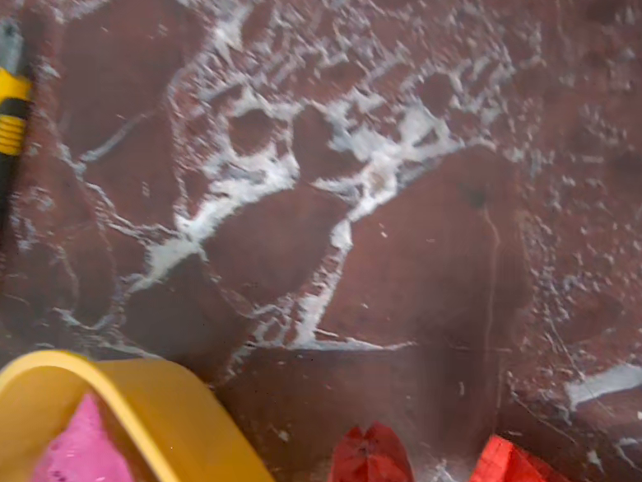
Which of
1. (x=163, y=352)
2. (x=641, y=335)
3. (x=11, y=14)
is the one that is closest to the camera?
(x=641, y=335)

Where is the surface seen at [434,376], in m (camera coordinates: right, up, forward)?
(0.047, -0.051, 0.218)

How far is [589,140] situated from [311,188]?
0.114m

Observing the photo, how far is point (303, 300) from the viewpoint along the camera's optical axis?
248 mm

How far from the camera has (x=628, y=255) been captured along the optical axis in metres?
0.187

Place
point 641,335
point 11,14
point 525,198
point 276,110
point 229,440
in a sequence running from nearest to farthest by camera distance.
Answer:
1. point 641,335
2. point 525,198
3. point 229,440
4. point 276,110
5. point 11,14

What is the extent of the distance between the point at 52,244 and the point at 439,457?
23.5cm

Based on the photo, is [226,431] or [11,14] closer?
[226,431]

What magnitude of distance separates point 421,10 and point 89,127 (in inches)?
7.26

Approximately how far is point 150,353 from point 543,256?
0.195 meters

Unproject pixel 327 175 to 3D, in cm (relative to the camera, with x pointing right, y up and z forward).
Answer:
(0.4, 2.6, 24.6)

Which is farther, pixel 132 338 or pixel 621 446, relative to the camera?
pixel 132 338

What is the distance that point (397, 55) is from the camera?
0.766 ft

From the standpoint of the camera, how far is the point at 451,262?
0.217 meters

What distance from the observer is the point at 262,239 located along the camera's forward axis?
0.851 feet

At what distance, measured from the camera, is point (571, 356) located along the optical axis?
194 mm

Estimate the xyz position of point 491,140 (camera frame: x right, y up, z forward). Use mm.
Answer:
(67, 36, 213)

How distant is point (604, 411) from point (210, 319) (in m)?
0.177

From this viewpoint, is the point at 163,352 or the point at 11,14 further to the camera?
the point at 11,14

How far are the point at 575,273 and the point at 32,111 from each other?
0.298 metres

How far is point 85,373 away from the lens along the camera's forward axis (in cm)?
21.2

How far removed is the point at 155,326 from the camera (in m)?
0.286

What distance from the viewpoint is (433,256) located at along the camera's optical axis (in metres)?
0.221
